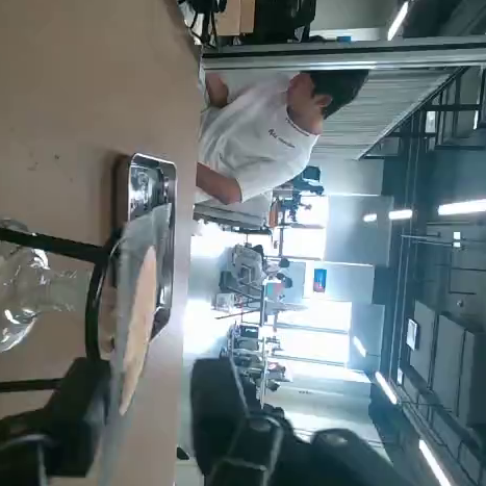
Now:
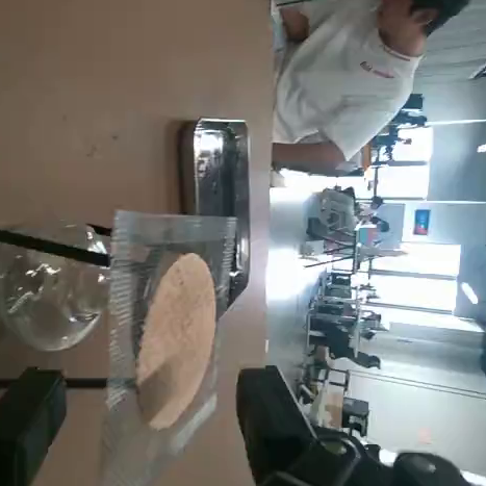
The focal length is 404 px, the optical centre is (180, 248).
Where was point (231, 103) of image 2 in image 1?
[162, 147]
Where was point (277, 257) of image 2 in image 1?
[192, 307]
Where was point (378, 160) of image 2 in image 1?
[283, 222]
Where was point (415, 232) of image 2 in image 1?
[314, 289]
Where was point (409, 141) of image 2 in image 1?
[309, 206]
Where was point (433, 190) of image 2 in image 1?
[329, 252]
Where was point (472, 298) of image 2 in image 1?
[362, 351]
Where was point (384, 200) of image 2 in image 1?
[288, 258]
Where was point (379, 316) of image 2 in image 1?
[283, 368]
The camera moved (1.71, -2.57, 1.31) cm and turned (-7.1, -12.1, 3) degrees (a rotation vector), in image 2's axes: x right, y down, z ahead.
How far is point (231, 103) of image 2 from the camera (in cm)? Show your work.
Same point in image 1: (162, 147)
Lens distortion: small
Without the rotation = (162, 147) rotated by (7.1, 12.1, -3) degrees = (242, 89)
Disparity in y = 89 - 103 = -14 px
Pixels from centre = 89 - 248 = -159 px
Depth = (focal length * move down - pixels from centre * move ahead) / disparity = (404 * (-2.57) - (-159) * 1.31) / (-14) = (-1038.28 - (-208.29)) / (-14) = -829.99 / (-14) = 59.3 cm
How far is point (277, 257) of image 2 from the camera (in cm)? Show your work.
Same point in image 1: (192, 307)
Lens distortion: small
Without the rotation = (192, 307) rotated by (7.1, 12.1, -3) degrees = (281, 254)
Disparity in x = 281 - 277 = 4 px, too small to triangulate
Estimated depth ~ 448.6 cm
